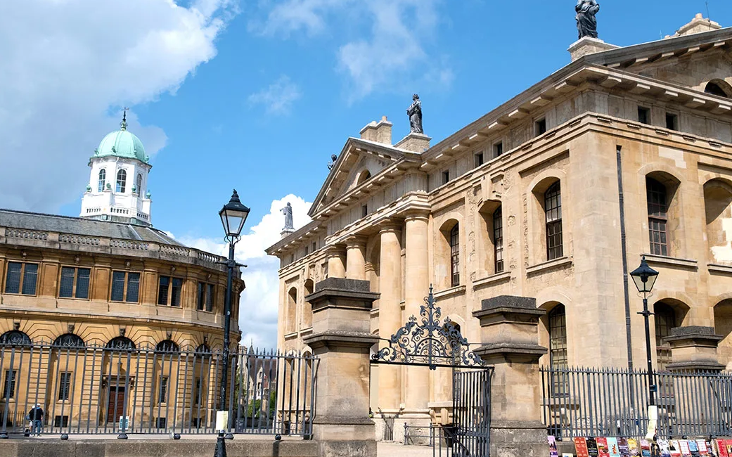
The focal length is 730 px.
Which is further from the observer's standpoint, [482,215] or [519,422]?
[482,215]

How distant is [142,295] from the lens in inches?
1989

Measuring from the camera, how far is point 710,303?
25.8 meters

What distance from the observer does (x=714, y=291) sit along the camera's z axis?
85.7 feet

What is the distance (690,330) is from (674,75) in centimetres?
1187

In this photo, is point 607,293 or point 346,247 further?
point 346,247

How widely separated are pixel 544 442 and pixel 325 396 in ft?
16.2

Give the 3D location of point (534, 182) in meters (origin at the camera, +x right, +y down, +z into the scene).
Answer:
(6.36, -1.73, 27.72)

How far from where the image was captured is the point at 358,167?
4143cm

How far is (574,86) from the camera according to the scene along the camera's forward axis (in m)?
25.8

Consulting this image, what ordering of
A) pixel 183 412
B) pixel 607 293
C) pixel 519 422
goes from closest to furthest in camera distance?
1. pixel 183 412
2. pixel 519 422
3. pixel 607 293

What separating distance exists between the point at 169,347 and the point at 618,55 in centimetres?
3755

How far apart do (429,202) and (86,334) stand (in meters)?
26.9

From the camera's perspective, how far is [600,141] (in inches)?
991

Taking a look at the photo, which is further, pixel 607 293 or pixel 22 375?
pixel 22 375

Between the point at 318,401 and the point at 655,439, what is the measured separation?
791 centimetres

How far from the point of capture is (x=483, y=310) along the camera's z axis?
53.2ft

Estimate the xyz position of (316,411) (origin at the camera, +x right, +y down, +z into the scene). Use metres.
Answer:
(-0.97, 3.62, 14.36)

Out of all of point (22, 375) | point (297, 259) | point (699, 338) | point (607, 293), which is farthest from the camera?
point (297, 259)

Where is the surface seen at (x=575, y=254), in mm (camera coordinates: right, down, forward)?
(7109, 877, 24857)

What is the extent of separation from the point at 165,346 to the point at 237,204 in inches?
1600

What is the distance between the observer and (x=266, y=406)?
1509cm

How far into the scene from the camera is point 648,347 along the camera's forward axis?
1584cm
